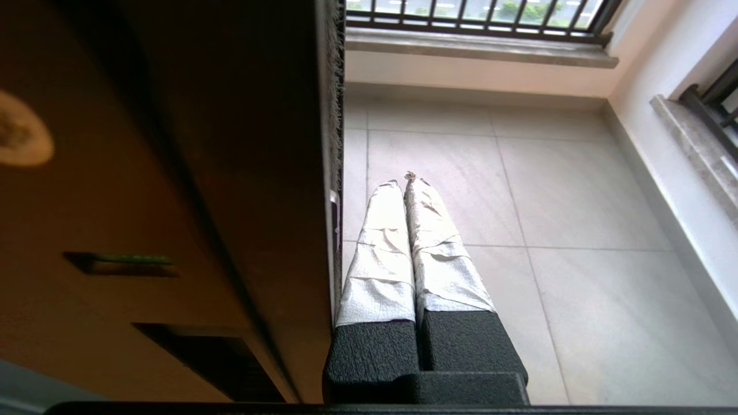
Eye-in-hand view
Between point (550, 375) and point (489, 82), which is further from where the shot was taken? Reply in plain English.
Checking point (489, 82) against point (550, 375), the farther from the camera turns out to be point (489, 82).
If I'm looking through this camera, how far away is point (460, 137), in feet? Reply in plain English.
The distance from the camera to point (460, 137) is 5.7 ft.
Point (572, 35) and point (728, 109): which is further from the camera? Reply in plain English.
Between point (572, 35) and point (728, 109), the greater distance from the camera belongs to point (572, 35).
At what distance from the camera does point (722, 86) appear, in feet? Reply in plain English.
The estimated depth of point (722, 86) from the camera is 4.6 ft.
